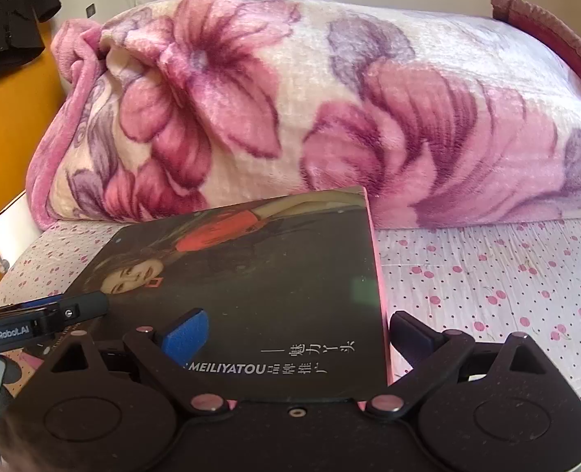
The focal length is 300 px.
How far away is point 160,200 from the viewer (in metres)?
0.50

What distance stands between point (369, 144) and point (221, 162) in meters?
0.21

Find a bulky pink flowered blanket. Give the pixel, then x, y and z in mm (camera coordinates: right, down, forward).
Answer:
[337,114], at (56, -148, 348)

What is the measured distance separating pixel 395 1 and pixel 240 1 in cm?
65.4

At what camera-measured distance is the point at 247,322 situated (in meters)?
0.15

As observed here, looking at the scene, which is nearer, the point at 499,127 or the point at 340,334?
the point at 340,334

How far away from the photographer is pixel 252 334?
139 millimetres

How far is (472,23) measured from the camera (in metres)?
0.38

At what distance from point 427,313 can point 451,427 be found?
0.28 m

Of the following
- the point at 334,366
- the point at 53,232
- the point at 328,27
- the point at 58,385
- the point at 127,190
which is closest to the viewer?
the point at 58,385

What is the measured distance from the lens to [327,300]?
0.481 feet

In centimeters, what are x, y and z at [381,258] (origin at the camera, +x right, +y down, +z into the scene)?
(11.8, 2.9, 38.0)

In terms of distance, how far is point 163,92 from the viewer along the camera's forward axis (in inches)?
17.33

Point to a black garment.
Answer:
[6,20]

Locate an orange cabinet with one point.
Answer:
[1, 142]

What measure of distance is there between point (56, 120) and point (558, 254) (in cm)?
110.2

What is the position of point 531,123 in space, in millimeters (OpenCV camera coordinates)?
(314, -151, 285)

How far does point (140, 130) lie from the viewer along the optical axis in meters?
0.46

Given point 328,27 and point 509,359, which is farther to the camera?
point 328,27

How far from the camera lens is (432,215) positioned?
0.38 m
